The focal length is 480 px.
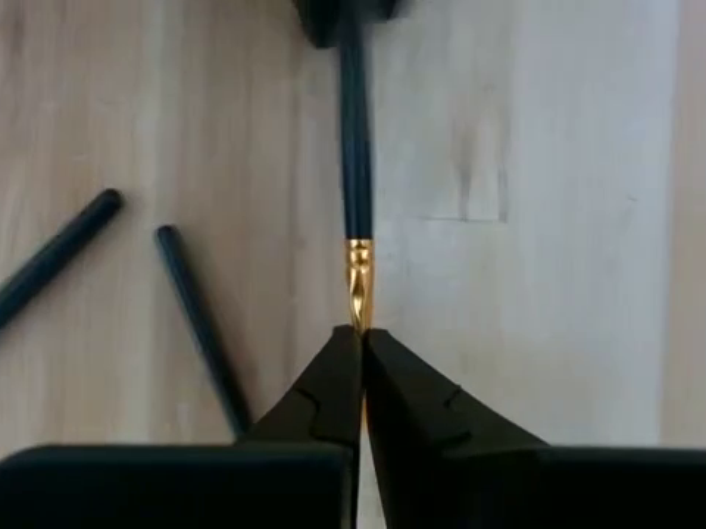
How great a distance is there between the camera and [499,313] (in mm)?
124

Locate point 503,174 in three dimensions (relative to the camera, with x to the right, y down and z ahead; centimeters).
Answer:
(3.8, -2.3, 12.4)

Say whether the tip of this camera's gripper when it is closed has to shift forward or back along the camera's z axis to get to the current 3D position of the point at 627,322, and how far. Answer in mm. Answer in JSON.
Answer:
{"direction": "forward", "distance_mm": 19}

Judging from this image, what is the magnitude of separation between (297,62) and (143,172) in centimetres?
4.6

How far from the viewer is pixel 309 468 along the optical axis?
0.035 meters

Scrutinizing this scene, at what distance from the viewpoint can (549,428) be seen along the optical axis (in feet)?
0.414

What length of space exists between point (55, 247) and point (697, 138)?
0.534 feet

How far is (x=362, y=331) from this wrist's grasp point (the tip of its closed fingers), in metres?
0.004

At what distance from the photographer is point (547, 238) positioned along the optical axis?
0.412 ft

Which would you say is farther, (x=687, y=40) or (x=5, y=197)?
(x=687, y=40)

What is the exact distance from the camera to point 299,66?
0.382 ft

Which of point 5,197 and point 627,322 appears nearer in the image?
point 5,197

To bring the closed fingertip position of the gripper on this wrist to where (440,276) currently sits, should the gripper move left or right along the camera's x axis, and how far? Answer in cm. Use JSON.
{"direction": "right", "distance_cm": 2.0}

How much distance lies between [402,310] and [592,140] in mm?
66

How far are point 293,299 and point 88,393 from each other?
55mm

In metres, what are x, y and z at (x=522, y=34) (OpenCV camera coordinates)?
(0.043, -0.058, 0.124)

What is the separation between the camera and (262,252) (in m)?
0.116

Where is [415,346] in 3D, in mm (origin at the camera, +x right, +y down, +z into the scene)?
(15, 20, 121)

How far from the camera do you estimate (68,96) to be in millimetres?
109

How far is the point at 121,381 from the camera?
0.367 ft

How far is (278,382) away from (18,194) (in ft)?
0.254

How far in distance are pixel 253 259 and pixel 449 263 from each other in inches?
1.92

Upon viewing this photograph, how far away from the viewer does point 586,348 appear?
12.7cm

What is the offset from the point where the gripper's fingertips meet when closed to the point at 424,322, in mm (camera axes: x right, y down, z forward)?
(16, -4, 12)
